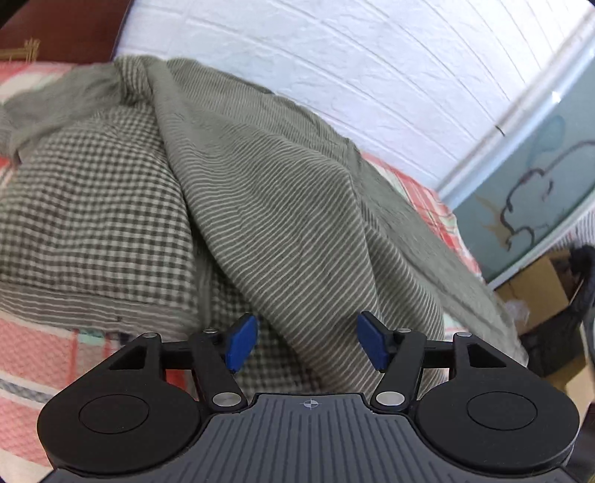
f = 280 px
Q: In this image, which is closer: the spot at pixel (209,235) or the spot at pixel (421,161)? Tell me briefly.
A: That would be the spot at pixel (209,235).
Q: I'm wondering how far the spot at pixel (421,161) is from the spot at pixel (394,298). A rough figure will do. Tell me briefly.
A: They're about 549 millimetres apart.
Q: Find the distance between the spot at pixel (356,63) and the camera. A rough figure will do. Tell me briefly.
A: 404 millimetres.
